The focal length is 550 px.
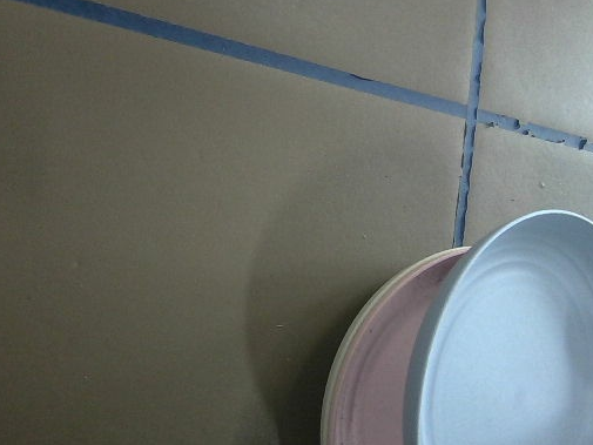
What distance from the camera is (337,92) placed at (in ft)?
1.163

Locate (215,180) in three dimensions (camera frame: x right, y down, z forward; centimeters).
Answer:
(-4.8, -2.5, 31.9)

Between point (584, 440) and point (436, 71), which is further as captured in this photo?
point (436, 71)

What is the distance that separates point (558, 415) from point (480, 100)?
219 mm

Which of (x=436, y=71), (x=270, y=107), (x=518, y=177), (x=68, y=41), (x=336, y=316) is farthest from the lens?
(x=518, y=177)

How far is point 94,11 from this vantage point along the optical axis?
11.33 inches

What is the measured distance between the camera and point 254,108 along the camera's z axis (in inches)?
12.96

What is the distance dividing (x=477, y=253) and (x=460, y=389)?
0.082m

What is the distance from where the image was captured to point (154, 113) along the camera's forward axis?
303 millimetres

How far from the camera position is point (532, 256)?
1.050 ft

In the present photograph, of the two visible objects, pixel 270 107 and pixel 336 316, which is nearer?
pixel 270 107

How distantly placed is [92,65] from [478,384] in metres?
0.275

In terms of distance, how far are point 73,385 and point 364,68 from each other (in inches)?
10.29

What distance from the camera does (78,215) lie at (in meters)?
0.286

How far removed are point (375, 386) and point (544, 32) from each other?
303 mm

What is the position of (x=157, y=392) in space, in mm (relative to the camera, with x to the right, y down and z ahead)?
(-79, 97, 306)

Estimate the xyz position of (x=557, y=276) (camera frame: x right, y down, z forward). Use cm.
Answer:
(15.3, 3.2, 32.8)

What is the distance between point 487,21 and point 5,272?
365 millimetres

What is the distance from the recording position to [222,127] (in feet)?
1.052

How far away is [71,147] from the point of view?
28.3 centimetres

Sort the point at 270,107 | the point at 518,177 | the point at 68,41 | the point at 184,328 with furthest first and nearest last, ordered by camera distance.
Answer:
the point at 518,177
the point at 270,107
the point at 184,328
the point at 68,41

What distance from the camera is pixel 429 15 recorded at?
1.267 feet
